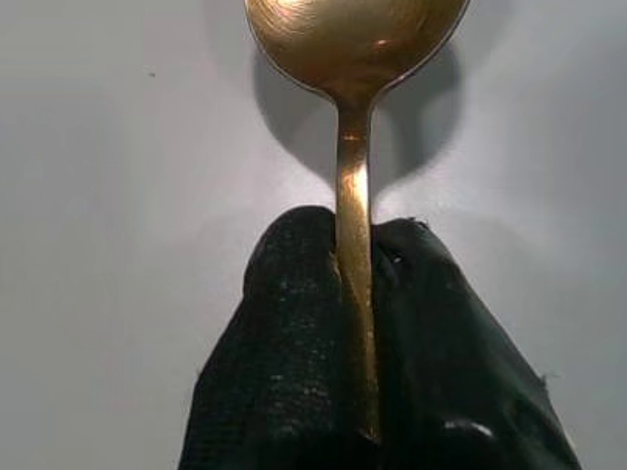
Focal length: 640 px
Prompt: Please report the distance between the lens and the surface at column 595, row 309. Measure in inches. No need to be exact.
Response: 4 inches.

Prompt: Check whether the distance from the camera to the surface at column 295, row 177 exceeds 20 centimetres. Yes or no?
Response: No.

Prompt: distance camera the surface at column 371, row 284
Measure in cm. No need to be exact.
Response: 9 centimetres.

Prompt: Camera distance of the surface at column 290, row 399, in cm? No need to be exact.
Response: 6 centimetres.

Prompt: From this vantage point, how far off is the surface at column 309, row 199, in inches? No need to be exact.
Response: 4 inches.

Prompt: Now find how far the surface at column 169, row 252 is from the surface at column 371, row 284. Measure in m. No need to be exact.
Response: 0.05 metres.

